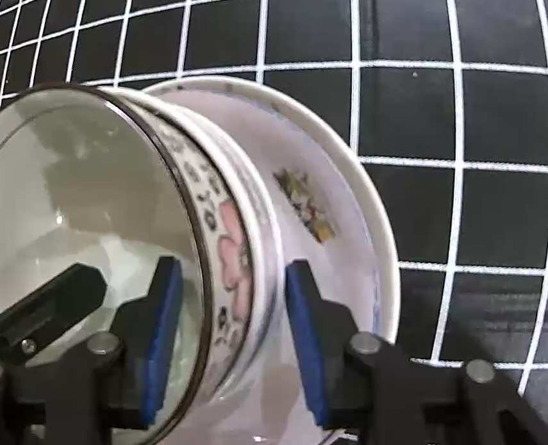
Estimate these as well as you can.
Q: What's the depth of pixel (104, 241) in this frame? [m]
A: 0.135 m
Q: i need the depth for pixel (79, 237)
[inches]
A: 5.3 in
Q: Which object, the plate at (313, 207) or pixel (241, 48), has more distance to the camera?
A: pixel (241, 48)
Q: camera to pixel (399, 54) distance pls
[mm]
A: 169 mm
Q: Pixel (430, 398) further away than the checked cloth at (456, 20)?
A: nope
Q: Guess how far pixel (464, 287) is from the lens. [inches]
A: 6.5 in
